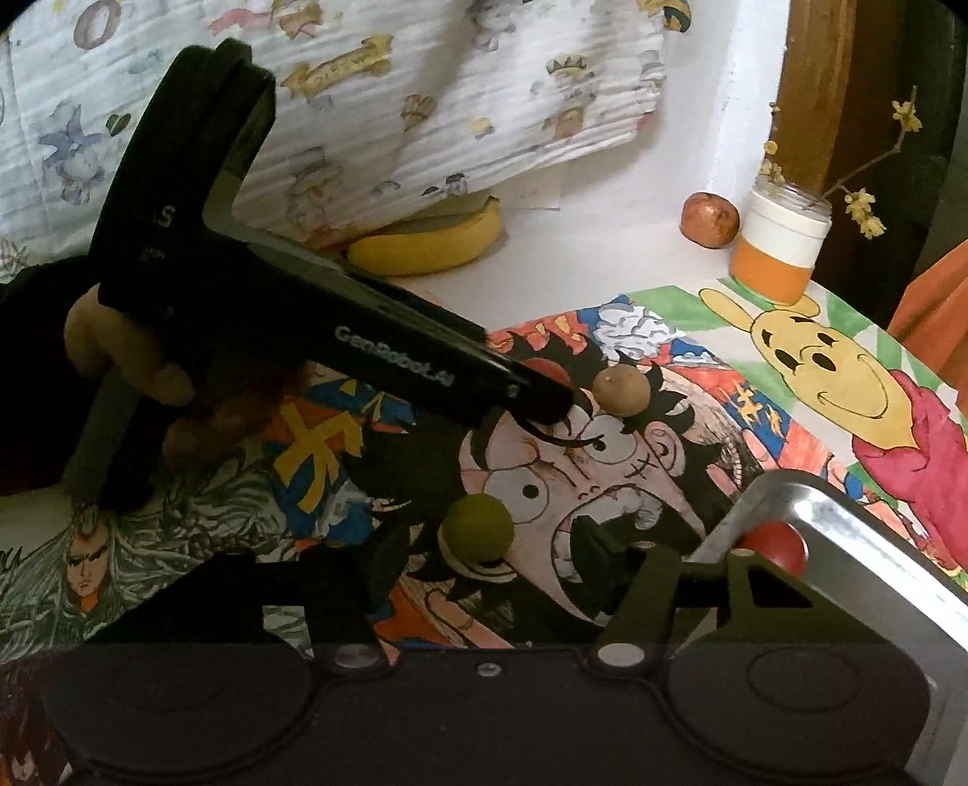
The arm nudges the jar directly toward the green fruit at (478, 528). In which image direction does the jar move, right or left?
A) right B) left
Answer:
B)
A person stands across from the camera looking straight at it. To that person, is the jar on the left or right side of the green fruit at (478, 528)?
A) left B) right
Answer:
A)
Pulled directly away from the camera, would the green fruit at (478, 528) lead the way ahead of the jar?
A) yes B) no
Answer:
B)
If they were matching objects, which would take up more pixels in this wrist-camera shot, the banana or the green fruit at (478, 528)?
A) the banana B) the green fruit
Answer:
B)
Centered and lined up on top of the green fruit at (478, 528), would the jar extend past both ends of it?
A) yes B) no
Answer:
A)
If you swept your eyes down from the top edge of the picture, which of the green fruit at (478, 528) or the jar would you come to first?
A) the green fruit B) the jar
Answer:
B)
